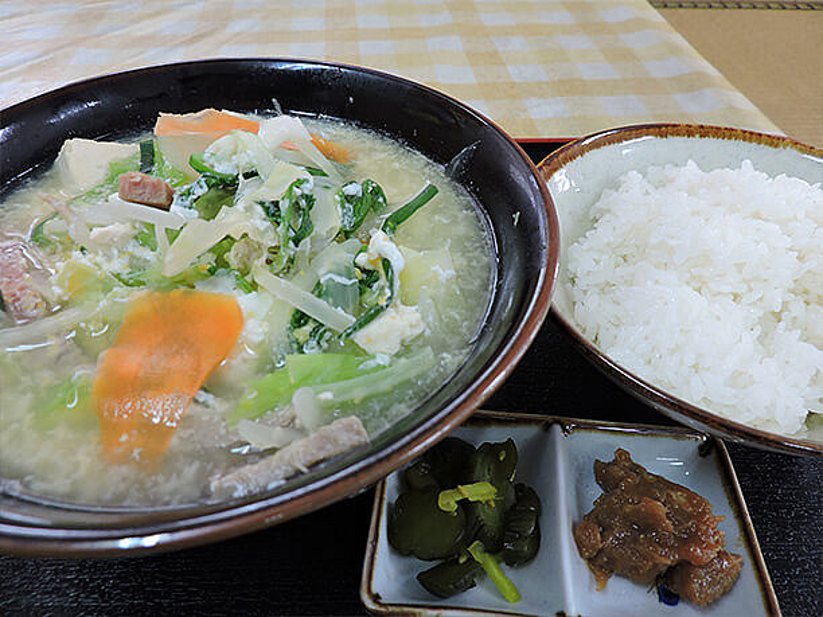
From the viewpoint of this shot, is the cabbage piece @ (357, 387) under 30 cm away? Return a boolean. True
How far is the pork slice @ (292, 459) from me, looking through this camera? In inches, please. 8.9
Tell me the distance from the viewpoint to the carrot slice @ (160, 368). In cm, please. 25.1
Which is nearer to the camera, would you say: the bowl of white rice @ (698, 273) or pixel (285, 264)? pixel (285, 264)
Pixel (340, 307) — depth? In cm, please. 27.1
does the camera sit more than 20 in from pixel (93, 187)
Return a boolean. False
